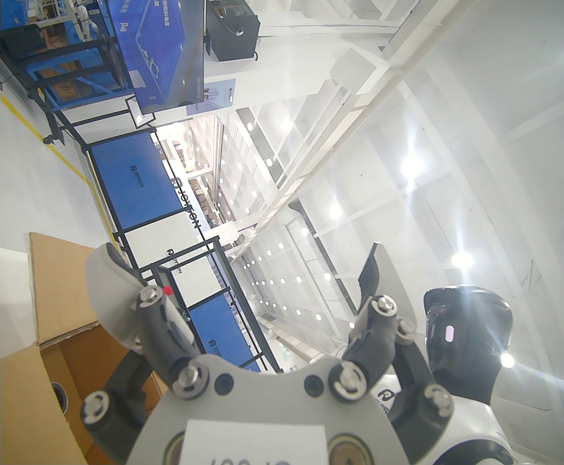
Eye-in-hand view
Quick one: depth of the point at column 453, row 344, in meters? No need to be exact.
0.46
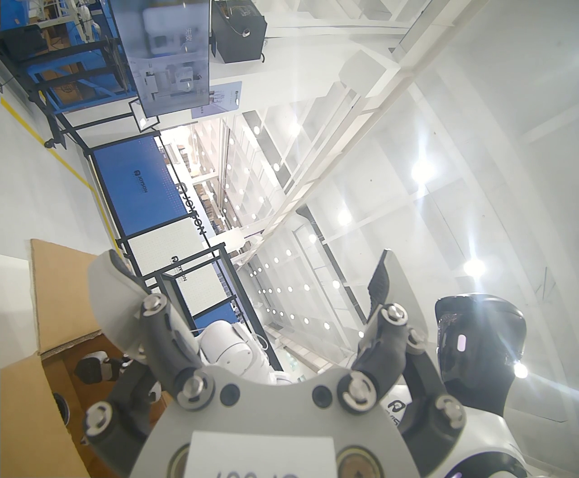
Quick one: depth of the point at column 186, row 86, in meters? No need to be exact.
2.48
